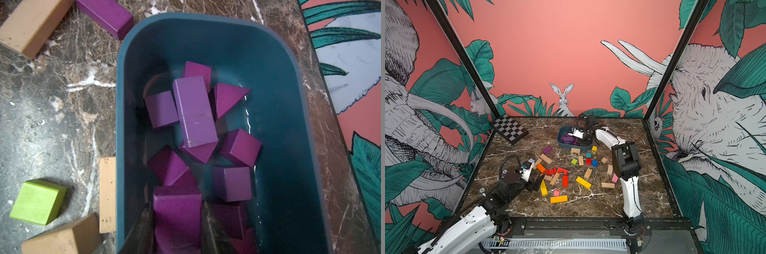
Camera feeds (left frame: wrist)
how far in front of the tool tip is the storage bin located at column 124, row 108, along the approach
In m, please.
0.036 m forward.
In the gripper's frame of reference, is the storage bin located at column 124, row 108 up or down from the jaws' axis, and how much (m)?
Moving 0.054 m up aligns it.
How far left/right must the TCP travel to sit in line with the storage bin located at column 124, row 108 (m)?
Roughly 0.037 m left.
